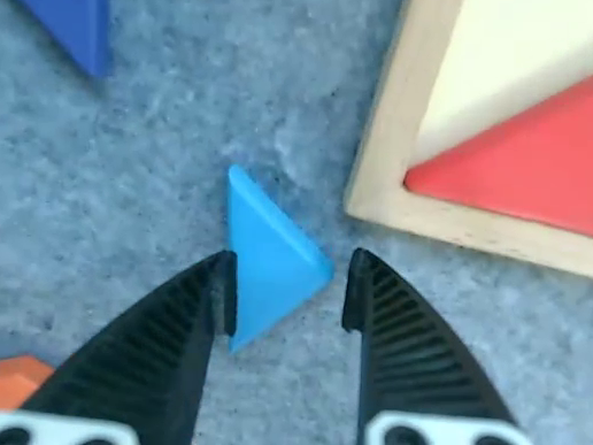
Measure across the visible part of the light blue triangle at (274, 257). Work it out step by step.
Real size ≈ 2.1 cm
Opposite edges: (238, 258), (325, 257)
Apparent size = √((325 - 238)² + (258 - 257)²) = 87 px
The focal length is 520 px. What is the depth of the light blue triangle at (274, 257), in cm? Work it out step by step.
Depth = focal length × real size / apparent size = 520 × 2.1 / 87 = 12.6 cm
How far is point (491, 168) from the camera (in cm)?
10.7
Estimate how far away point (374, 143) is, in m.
0.11
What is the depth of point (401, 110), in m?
0.10
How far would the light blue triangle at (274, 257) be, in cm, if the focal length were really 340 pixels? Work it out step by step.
Depth = focal length × real size / apparent size = 340 × 2.1 / 87 = 8.2 cm
